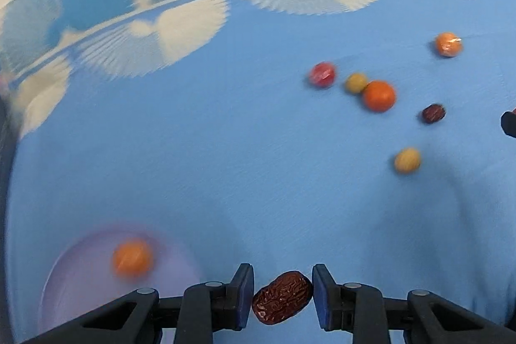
A helper must lay a rope straight from the camera to one object. Which requires the longest rope, the wrinkled dark red date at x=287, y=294 or the red fruit at x=322, y=75?

the red fruit

In a y-up frame laid over the photo, is the y component of the offset vector from the red fruit at x=322, y=75 toward the wrinkled dark red date positive or negative?

negative

